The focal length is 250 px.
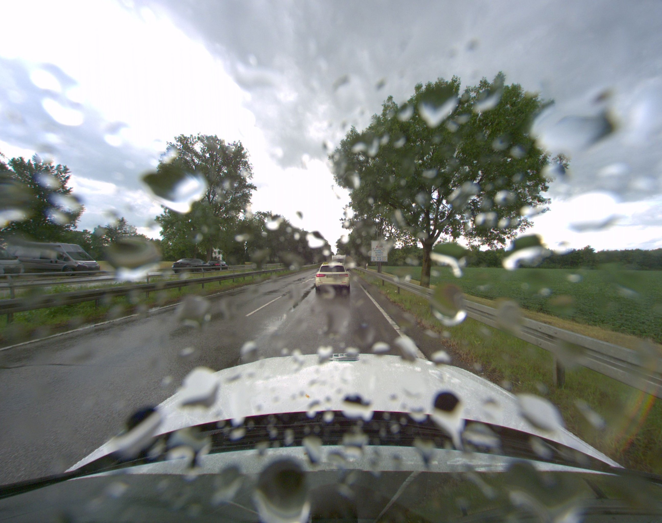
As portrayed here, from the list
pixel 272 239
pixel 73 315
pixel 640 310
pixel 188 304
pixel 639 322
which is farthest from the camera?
pixel 272 239

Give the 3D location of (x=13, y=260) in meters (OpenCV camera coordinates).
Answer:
(-23.14, 0.07, 17.80)

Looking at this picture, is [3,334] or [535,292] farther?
[535,292]

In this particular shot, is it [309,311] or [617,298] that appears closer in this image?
[309,311]

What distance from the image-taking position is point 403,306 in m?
7.79

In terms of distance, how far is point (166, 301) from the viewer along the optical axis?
9.65m

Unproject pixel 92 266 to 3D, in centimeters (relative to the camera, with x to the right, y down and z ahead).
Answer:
(-2079, 56, 2115)

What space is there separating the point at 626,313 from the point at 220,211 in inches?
2099

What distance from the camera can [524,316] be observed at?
11.3 metres

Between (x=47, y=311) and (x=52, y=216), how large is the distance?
108 ft

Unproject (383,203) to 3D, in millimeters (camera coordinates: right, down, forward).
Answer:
(2426, -2823, 12561)

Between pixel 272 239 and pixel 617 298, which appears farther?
pixel 272 239

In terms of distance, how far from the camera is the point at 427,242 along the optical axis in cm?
1693

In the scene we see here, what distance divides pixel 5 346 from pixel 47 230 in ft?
107

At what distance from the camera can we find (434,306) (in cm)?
795

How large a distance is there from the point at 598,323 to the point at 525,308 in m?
3.63

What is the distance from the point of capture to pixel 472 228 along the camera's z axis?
12038 millimetres

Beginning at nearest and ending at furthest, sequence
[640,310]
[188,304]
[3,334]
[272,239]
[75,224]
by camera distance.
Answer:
[3,334], [188,304], [640,310], [75,224], [272,239]

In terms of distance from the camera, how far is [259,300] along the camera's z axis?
32.9 feet

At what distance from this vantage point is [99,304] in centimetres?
785

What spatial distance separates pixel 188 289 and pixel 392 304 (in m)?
10.6

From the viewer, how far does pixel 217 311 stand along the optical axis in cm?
776

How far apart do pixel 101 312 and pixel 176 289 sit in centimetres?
619
